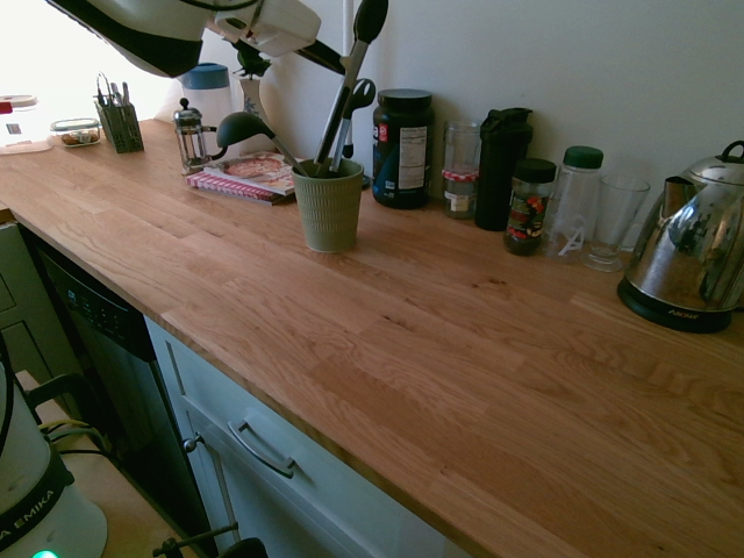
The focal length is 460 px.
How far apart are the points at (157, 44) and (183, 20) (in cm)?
4.0
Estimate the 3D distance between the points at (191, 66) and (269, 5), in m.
0.127
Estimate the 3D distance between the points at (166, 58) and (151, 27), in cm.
3.3
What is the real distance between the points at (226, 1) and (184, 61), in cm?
12.3
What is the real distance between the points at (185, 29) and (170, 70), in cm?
4.9
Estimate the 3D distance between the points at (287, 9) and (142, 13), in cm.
17.7
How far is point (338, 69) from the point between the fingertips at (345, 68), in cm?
1.9
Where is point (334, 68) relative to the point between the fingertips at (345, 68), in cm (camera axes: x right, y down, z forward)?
-1.7, 0.8, -1.7
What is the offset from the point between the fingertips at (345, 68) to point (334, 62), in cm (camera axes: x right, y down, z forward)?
-1.7, 0.1, -2.3
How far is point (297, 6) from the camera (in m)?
0.581
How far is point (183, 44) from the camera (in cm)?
51.9
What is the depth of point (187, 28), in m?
0.515
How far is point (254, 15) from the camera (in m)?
0.579
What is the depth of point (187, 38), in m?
0.521
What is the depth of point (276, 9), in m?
0.574
